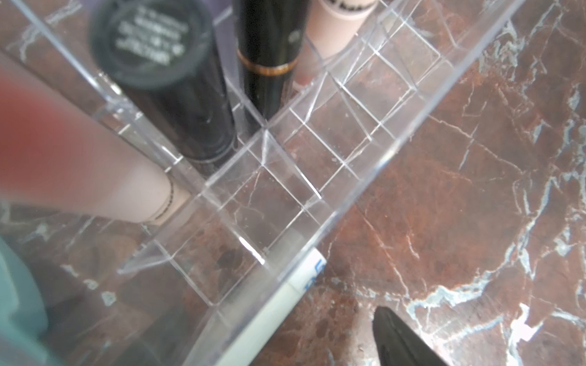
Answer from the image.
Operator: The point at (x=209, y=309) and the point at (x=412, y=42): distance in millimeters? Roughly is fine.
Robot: 172
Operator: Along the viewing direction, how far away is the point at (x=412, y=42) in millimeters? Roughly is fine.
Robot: 145
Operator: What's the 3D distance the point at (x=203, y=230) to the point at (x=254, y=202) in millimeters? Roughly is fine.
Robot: 26
